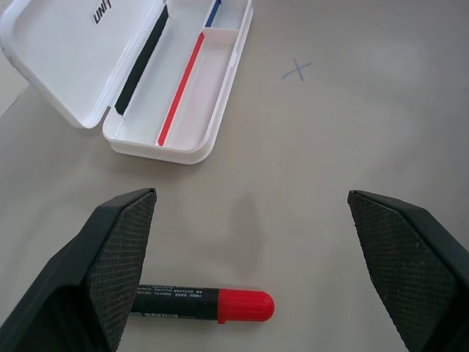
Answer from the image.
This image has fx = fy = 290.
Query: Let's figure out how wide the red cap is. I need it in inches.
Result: Approximately 0.6 inches.
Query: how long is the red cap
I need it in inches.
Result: Approximately 1.3 inches.
